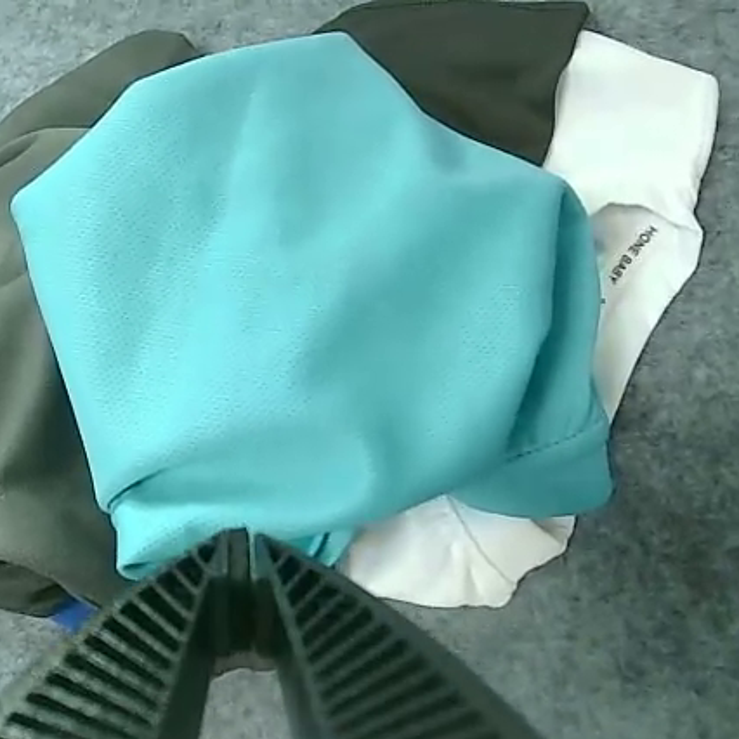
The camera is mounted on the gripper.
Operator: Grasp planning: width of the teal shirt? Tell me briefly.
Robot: About 156 millimeters, judging by the image.
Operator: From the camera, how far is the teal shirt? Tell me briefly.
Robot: Estimated at 198 millimeters.
